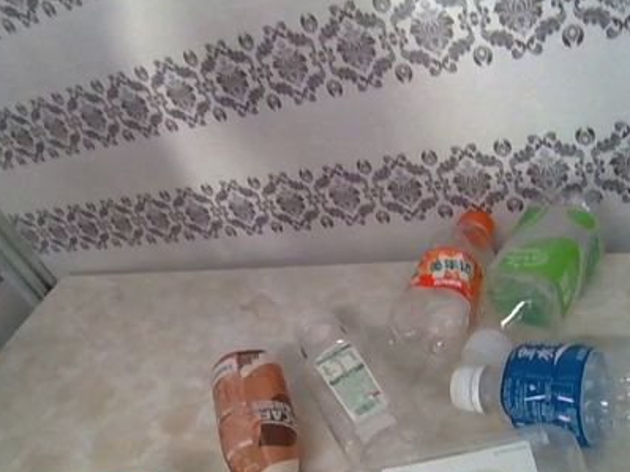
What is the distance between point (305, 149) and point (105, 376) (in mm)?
314

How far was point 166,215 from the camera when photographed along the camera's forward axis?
70.0cm

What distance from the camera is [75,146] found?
2.224 feet

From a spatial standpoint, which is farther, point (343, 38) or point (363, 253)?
point (363, 253)

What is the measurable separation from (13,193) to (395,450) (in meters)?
0.62

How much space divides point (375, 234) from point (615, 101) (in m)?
0.24

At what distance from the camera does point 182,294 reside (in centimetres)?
69.7

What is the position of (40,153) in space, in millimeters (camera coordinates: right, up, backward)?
(-315, 94, -706)

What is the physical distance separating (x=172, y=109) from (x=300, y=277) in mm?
206

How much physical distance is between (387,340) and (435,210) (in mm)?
149

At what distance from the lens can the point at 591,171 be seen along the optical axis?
489mm

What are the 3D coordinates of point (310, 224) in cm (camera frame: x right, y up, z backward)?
(-0.5, 1.0, -63.0)

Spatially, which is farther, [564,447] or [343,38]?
[343,38]

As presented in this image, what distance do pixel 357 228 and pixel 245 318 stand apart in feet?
0.47

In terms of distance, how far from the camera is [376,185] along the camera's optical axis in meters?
0.57

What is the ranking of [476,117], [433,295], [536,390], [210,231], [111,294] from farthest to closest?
[111,294], [210,231], [476,117], [433,295], [536,390]

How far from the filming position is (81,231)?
0.78 meters

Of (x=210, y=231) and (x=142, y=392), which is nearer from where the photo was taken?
(x=142, y=392)

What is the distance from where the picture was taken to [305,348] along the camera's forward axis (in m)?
0.49

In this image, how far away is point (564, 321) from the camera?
0.47 m

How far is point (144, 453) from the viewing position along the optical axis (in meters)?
0.52

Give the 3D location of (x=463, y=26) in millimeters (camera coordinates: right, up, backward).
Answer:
(103, 146, -454)

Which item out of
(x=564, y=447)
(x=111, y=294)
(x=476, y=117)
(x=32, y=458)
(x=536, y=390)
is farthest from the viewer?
(x=111, y=294)
